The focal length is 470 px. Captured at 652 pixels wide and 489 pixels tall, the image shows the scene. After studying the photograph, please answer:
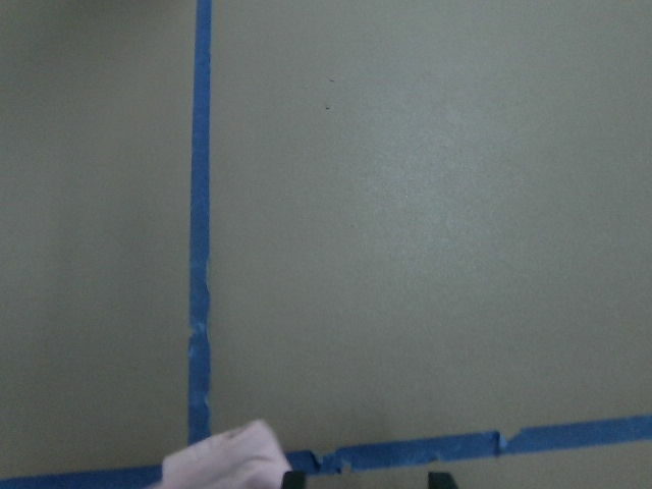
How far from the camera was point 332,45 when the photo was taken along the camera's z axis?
30.0 cm

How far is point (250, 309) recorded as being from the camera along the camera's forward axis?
8.94 inches

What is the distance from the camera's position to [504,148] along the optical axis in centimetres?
26.6

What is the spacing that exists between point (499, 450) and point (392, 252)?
0.10 metres

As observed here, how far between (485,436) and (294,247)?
123mm

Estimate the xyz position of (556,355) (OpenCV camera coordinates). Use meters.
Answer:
(0.105, 0.052, 0.216)

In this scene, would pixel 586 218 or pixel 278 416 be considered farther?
pixel 586 218

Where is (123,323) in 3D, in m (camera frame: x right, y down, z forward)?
(-0.097, 0.038, 0.225)

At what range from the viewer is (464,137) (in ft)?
0.88

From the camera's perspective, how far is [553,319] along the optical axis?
22.3 cm

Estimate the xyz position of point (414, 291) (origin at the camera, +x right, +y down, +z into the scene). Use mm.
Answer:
(42, 24, 230)

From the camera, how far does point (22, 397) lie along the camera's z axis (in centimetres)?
21.0

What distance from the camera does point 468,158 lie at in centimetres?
26.3

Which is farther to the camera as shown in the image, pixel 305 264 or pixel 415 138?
pixel 415 138

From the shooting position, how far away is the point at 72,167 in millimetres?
263

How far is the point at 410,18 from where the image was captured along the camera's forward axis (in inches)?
12.21

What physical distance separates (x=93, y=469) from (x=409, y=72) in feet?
0.87

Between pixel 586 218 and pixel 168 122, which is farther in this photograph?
pixel 168 122

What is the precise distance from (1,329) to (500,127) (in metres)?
0.28

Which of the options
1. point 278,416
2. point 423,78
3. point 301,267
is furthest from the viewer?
point 423,78

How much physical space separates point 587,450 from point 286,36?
0.28m

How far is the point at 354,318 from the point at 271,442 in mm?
66

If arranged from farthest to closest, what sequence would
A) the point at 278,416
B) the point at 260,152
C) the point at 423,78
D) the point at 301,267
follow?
the point at 423,78
the point at 260,152
the point at 301,267
the point at 278,416
